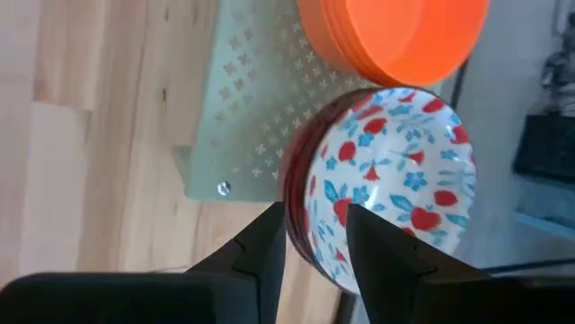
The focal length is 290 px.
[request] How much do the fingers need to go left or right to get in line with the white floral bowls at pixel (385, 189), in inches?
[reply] 2.4 in to the right.
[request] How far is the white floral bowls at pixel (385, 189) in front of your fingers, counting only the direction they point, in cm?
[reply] 9.5 cm.
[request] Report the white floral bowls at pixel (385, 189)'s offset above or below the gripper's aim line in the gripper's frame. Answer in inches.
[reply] 1.4 in down.
